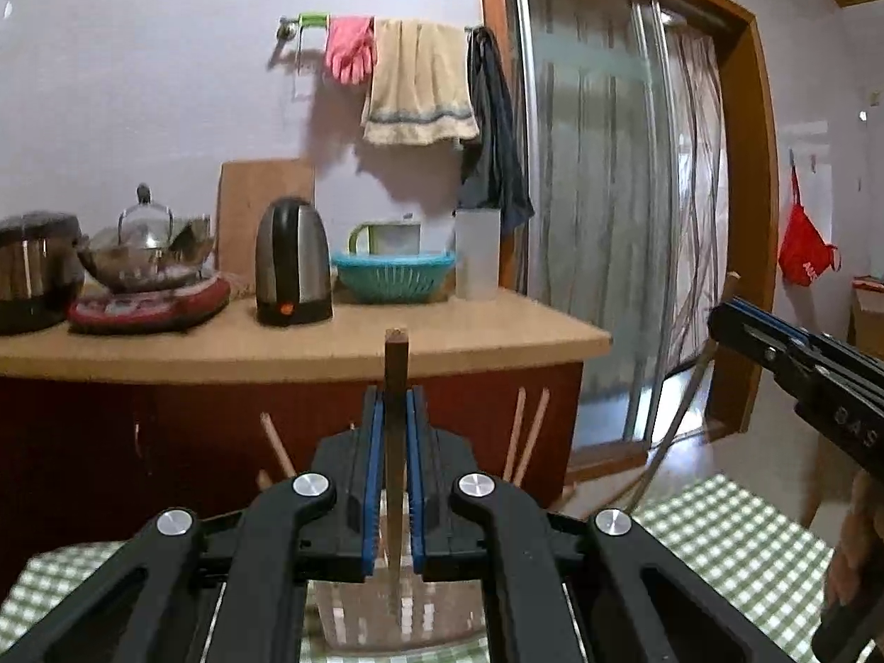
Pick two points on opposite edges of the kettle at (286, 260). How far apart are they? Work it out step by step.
Physical span ≈ 13.9 cm
Opposite edges: (255, 262), (329, 259)
Span in the image = √((329 - 255)² + (262 - 259)²) = 74 px
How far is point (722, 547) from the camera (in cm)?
36.5
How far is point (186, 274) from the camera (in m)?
0.824
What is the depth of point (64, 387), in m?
0.575
